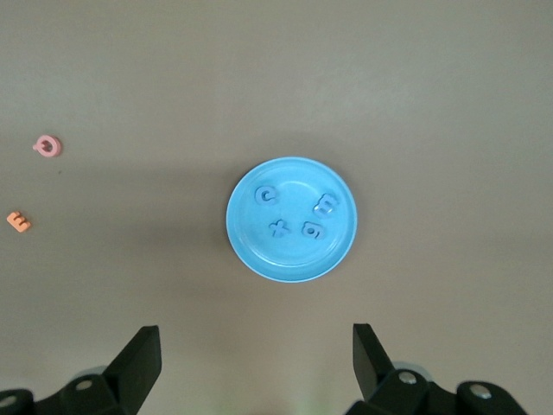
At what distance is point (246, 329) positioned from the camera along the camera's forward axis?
0.580 m

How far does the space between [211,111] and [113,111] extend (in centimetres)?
15.0

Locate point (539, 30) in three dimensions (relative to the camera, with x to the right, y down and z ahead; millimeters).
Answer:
(358, -244, 455)

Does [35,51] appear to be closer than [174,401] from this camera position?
Yes

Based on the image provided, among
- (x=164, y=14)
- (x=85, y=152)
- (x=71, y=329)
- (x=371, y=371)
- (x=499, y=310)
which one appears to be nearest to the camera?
(x=371, y=371)

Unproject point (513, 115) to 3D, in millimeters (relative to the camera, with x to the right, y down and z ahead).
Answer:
(342, -136, 482)

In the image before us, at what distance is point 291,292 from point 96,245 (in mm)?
336

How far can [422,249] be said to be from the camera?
21.02 inches

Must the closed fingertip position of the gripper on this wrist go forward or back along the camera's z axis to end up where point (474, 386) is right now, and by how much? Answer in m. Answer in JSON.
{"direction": "back", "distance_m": 0.066}

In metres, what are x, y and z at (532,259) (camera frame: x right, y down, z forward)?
(0.408, 0.082, 0.531)

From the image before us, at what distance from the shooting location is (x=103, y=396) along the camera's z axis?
0.098 m

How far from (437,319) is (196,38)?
0.584m

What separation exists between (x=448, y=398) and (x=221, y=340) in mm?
538

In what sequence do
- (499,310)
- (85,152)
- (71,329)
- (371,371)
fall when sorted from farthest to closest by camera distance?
(71,329), (499,310), (85,152), (371,371)

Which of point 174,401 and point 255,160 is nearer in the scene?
point 255,160

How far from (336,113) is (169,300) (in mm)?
411

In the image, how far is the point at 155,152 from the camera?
1.689 ft

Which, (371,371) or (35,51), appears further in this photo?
(35,51)

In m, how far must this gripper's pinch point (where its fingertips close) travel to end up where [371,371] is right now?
0.064

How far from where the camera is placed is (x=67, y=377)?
61.8 cm

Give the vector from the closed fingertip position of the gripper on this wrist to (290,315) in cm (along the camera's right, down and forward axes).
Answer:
(3.2, 12.1, 40.6)

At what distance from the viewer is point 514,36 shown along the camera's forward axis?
45.8 centimetres

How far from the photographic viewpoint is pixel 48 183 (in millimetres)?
533

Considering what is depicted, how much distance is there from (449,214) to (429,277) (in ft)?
0.356

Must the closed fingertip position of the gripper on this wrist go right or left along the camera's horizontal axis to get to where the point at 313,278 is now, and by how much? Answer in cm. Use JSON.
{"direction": "right", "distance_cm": 6.5}

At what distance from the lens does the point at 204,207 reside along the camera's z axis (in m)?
0.532

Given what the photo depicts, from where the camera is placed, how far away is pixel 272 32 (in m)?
0.469
